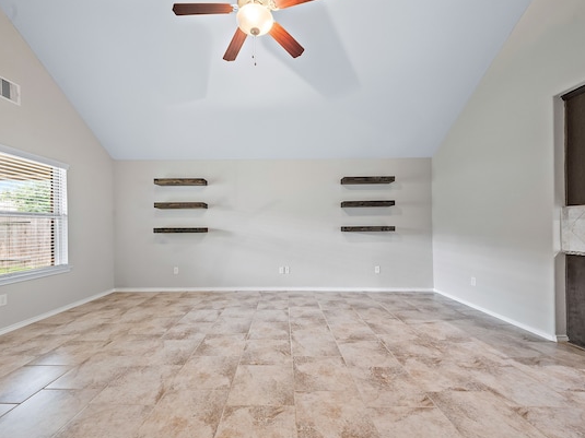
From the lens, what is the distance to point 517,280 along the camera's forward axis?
11.2 feet

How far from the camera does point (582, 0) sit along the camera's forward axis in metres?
2.69

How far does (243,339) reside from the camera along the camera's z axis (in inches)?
113

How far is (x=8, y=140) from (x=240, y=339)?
3672mm

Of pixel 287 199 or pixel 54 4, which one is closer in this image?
pixel 54 4

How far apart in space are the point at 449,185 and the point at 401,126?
1.29 metres

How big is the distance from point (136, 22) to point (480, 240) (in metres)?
5.37

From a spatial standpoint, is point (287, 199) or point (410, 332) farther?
point (287, 199)

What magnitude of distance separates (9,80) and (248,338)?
13.8ft

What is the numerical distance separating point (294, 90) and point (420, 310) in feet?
12.3

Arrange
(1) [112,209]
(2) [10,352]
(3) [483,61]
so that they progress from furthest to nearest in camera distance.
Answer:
1. (1) [112,209]
2. (3) [483,61]
3. (2) [10,352]

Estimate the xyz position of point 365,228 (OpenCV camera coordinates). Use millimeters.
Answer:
(1329, 186, 5049)

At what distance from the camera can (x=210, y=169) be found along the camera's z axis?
5.09m

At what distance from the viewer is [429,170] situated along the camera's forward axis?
17.3ft

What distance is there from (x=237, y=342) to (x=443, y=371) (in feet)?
6.25

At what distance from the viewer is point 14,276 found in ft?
10.1

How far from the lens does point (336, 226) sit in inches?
205

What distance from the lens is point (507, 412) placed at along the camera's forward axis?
183 cm

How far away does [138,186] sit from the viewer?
5.00m

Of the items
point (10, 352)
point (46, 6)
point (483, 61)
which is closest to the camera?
point (10, 352)

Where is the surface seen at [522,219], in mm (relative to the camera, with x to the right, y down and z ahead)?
(2693, 4, 3354)

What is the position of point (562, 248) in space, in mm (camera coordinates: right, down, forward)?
(2773, 308, 2958)

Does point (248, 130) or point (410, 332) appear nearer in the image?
point (410, 332)
